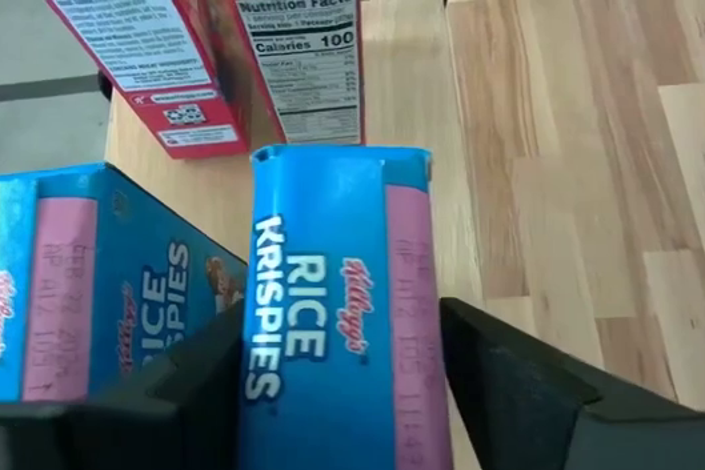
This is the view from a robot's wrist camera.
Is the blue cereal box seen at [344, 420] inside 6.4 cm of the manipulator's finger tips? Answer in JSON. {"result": true}
